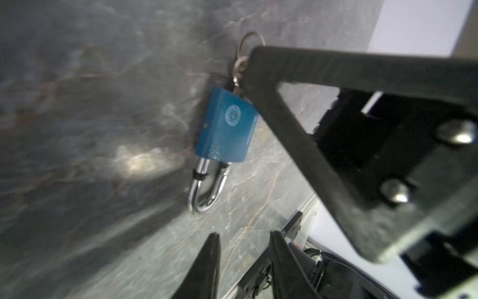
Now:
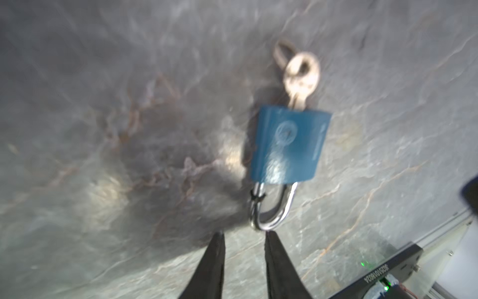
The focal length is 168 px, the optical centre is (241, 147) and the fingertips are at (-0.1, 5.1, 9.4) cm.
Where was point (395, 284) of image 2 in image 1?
[289, 242]
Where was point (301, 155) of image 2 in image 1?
[239, 138]
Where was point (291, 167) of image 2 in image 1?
[232, 147]
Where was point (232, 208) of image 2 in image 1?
[170, 199]
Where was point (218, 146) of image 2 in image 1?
[158, 134]
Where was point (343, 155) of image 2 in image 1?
[260, 145]
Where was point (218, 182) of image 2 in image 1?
[157, 172]
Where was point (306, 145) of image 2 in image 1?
[243, 130]
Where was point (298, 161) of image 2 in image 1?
[237, 143]
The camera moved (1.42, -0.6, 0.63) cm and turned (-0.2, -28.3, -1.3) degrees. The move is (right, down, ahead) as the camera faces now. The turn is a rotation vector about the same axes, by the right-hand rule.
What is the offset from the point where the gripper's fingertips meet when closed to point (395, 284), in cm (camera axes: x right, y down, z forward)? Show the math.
In image 1: (289, 242)
Lens distortion: small
Corrected for the turn = (289, 242) rotated by (0.2, 28.3, 1.3) degrees = (401, 276)
Disparity in y = 276 − 284 = -8 px, too small to triangulate
Depth ≈ 22.1 cm
Right of the camera ≈ 20.3 cm
Down from the camera ≈ 16.9 cm
From the fingertips = (right, down, depth) − fingertips = (20.3, 16.9, 22.1) − (-0.1, 5.1, 9.4) = (20.4, 11.8, 12.7) cm
Between the fingers? no
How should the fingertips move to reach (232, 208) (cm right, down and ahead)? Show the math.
In image 1: (170, 199)
Lens distortion: small
Corrected for the turn = (170, 199) rotated by (0.2, 28.3, 1.3) degrees = (256, 194)
Disparity in x = 256 − 232 = 24 px
Pixels from centre = 256 − 241 = 15 px
Depth = (focal length × move right − pixels from centre × move ahead) ÷ disparity = (168 × 1.42 − 15 × 0.63) ÷ 24 = (238.56 − 9.45) ÷ 24 = 229.11 ÷ 24 = 9.5 cm
Right of the camera ≈ -0.5 cm
Down from the camera ≈ 3.2 cm
From the fingertips = (right, down, depth) − fingertips = (-0.5, 3.2, 9.5) − (-0.1, 5.1, 9.4) = (-0.4, -1.9, 0.1) cm
Between the fingers? maybe
